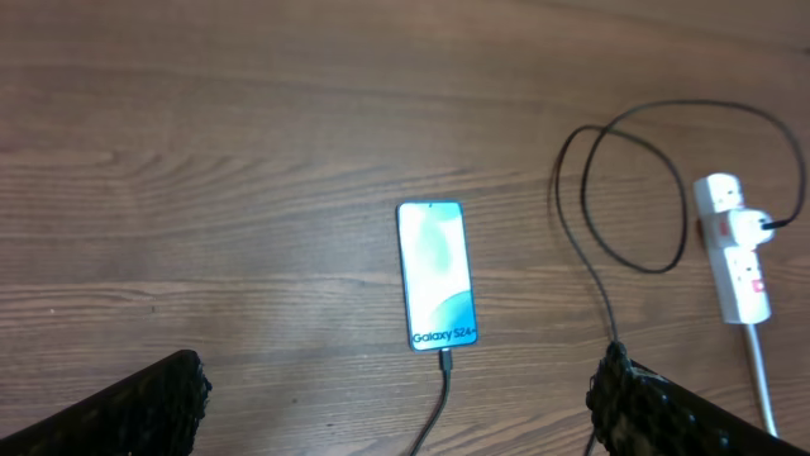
how far forward along the gripper's axis is the phone relative to the finger tips
Measure in centimeters. Round it.
30
Which way is the phone, left or right of the gripper jaws?
right
